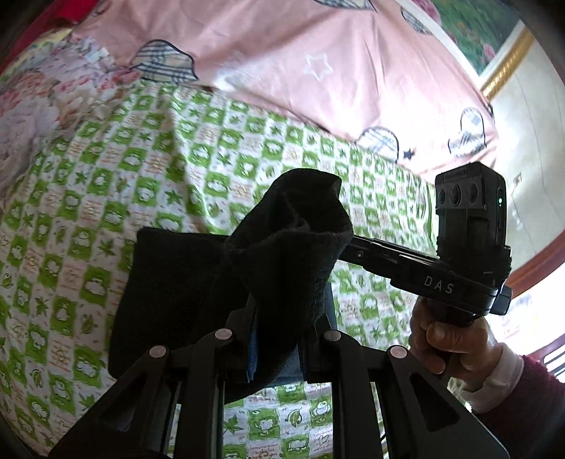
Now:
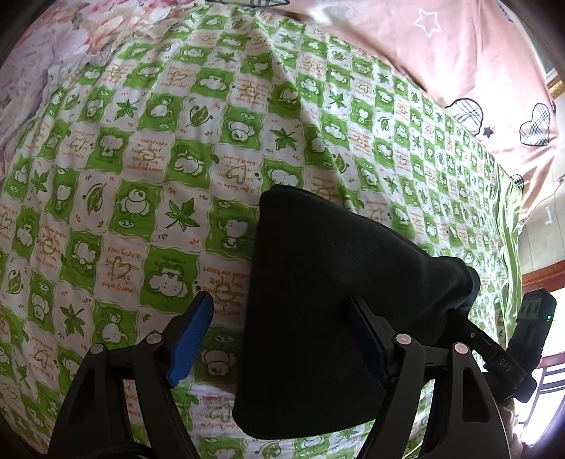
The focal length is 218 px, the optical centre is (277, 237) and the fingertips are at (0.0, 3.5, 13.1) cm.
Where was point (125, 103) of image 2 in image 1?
[80, 174]
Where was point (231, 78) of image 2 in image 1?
[144, 155]
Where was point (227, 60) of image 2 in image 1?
[145, 140]
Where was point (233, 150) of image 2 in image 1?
[139, 208]
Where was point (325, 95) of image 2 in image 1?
[213, 158]
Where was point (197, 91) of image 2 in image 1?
[122, 167]
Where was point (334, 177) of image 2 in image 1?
[202, 221]
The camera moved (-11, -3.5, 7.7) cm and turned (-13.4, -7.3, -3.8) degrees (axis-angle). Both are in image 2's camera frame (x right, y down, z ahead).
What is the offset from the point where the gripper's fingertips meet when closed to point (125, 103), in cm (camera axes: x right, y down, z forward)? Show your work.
Same point in image 1: (80, 174)
Lens distortion: too large to triangulate
Estimated depth ≈ 14.1 cm
Right of the camera ≈ -14.6 cm
Down from the camera ≈ -12.8 cm
From the fingertips = (right, down, depth) - fingertips = (-14.6, -12.8, 14.1) - (0.0, 3.5, 13.1) = (-14.6, -16.3, 1.0) cm
Between the fingers? no
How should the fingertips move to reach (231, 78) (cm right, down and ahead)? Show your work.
Same point in image 1: (144, 155)
Lens distortion: too large to triangulate
Estimated depth ≈ 18.0 cm
Right of the camera ≈ -4.9 cm
Down from the camera ≈ -16.7 cm
From the fingertips = (right, down, depth) - fingertips = (-4.9, -16.7, 18.0) - (0.0, 3.5, 13.1) = (-4.9, -20.2, 4.9) cm
Between the fingers? no
